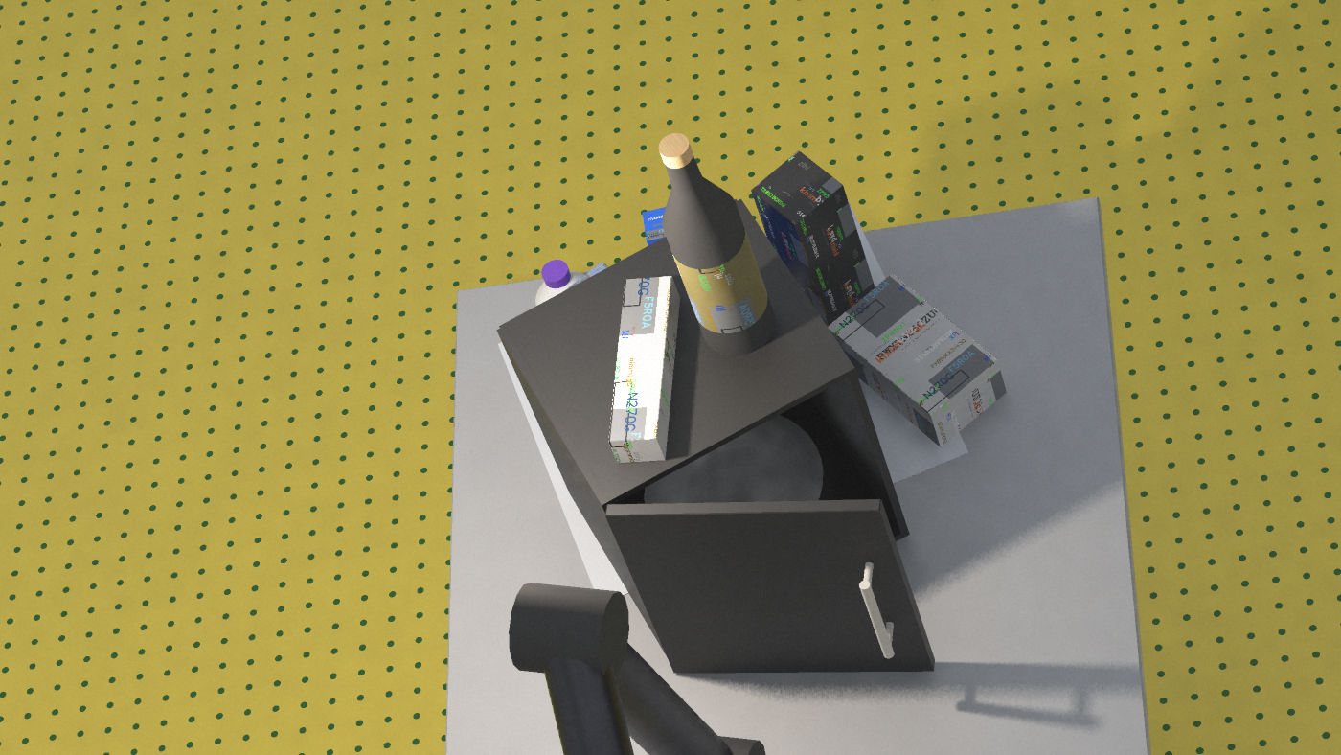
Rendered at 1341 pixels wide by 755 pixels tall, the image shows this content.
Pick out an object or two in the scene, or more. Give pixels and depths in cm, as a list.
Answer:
- box (814, 235): 436.7 cm

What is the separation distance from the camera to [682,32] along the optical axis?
222.27 inches

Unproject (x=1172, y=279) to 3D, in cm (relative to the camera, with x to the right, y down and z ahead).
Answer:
(64.8, -12.7, 521.6)

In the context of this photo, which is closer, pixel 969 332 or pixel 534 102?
pixel 969 332

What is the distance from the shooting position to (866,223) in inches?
211.81

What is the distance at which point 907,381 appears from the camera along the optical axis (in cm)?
435.1

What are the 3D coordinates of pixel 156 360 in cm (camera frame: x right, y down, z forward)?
(-70.1, -2.3, 552.0)

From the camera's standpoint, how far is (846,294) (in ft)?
14.67

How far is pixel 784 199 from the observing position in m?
4.36

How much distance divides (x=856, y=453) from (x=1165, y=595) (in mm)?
775

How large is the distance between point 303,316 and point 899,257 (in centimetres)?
123.5

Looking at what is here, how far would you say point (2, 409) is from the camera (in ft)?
18.15

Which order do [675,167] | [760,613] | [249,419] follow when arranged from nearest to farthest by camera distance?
[675,167] < [760,613] < [249,419]

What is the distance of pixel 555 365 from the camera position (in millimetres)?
4154

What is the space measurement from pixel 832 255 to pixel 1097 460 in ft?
1.21

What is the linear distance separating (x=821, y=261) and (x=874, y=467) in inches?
10.97

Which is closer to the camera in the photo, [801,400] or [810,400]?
[801,400]

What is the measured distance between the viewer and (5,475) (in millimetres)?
5465
